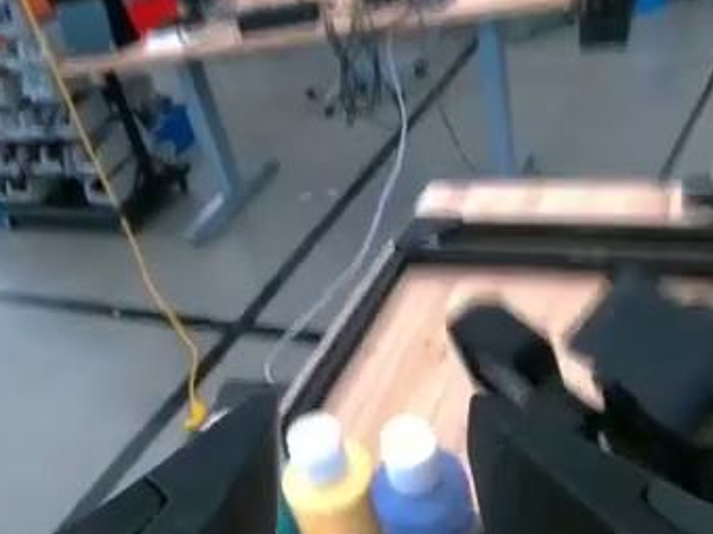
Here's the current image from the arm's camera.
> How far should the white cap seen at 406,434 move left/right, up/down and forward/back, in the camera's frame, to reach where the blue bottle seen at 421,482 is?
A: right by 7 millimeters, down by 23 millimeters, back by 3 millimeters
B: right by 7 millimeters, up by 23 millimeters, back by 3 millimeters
A
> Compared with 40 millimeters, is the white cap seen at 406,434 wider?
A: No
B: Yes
A
